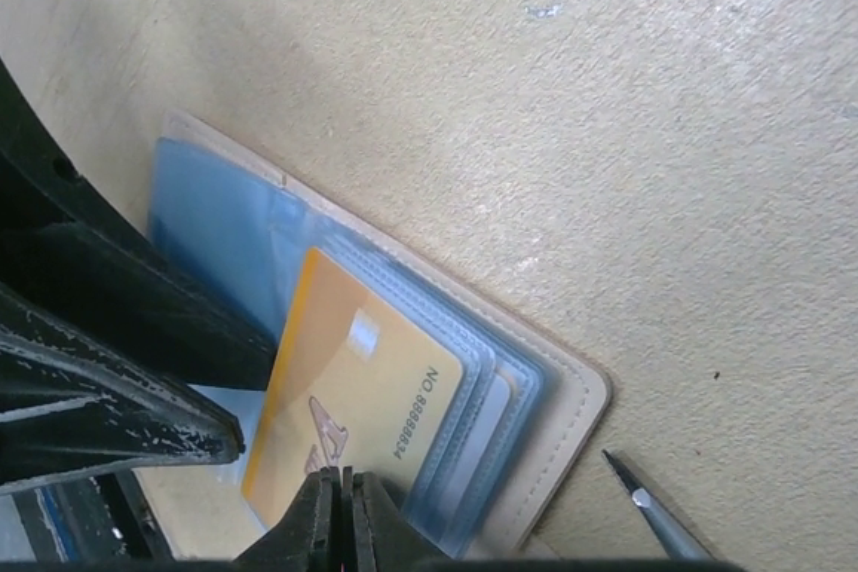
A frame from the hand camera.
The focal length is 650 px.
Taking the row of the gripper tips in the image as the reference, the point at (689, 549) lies below it.
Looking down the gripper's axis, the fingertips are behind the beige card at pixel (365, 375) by 1.5 centimetres.
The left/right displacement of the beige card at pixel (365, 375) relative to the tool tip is 0.5 centimetres right.
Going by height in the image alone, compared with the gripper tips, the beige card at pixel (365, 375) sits higher.
